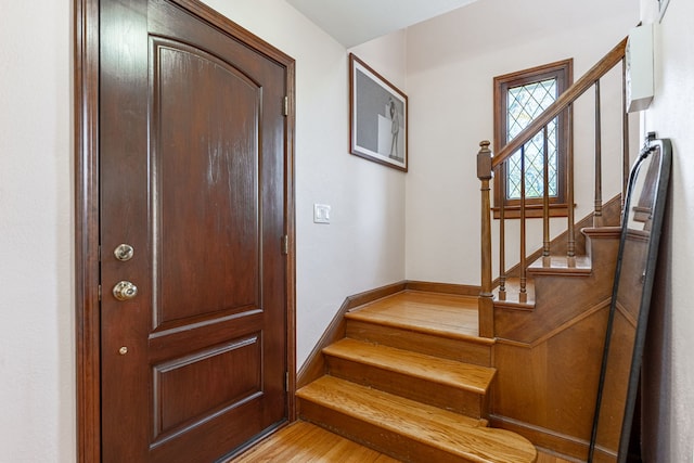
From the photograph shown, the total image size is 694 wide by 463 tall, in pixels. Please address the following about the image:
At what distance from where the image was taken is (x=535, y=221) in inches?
109

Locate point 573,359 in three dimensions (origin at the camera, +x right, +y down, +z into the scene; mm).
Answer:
(1117, 632, 1658)

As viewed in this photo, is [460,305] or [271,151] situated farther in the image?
[460,305]

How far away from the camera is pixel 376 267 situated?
2873mm

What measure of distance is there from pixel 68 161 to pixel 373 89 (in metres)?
2.24

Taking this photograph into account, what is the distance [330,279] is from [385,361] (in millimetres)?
636

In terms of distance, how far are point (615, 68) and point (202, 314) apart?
320 centimetres

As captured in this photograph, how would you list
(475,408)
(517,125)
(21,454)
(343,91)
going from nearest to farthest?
(21,454), (475,408), (343,91), (517,125)

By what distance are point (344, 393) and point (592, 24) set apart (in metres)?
3.19

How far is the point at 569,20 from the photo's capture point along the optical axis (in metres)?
2.62

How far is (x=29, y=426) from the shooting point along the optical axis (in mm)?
1042

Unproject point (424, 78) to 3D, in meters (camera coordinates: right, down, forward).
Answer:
(0.75, -1.48, 3.26)

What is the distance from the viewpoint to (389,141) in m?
3.04

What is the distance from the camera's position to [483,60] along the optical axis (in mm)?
2982

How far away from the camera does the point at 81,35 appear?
113 centimetres

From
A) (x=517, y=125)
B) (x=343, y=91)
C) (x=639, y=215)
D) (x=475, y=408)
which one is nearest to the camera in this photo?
(x=639, y=215)

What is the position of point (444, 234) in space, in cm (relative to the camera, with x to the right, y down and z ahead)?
(91, 3, 316)

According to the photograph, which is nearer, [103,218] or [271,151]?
[103,218]

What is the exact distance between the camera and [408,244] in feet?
11.0

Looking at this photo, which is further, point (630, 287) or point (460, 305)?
point (460, 305)

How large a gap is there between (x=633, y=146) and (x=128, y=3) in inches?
122

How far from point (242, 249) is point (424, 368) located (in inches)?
47.1

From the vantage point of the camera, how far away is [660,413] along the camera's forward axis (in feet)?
3.72
